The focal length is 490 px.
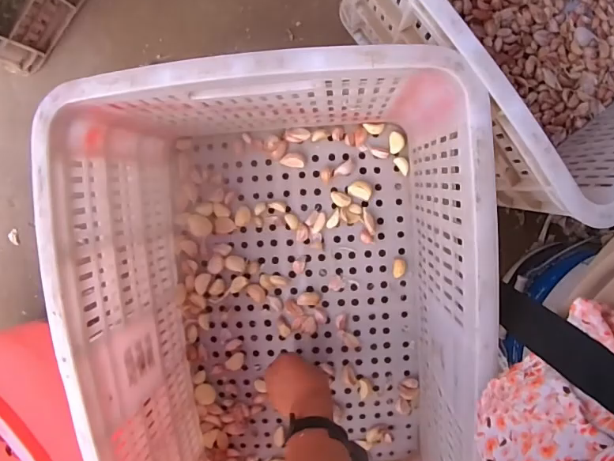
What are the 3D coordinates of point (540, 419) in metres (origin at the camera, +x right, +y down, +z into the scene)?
(0.149, 0.126, 0.274)

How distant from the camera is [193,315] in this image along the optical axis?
65.6 cm

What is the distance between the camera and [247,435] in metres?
0.677

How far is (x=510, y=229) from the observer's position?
63.6 cm

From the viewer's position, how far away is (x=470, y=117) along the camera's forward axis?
328 mm

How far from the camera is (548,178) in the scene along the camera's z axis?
1.083 ft

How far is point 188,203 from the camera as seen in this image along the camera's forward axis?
0.640 metres

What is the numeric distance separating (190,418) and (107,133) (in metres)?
0.409

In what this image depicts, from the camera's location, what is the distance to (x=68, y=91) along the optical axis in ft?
1.138

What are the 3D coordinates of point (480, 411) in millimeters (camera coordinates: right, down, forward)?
(128, 138, 331)

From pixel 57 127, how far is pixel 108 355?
0.700ft

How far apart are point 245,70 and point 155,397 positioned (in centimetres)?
39.6

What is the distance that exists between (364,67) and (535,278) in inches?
14.21

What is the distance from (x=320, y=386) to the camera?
21.81 inches

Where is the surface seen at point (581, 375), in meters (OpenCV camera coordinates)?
(0.173, 0.095, 0.265)

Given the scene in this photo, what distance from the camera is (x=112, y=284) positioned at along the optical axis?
0.464 meters
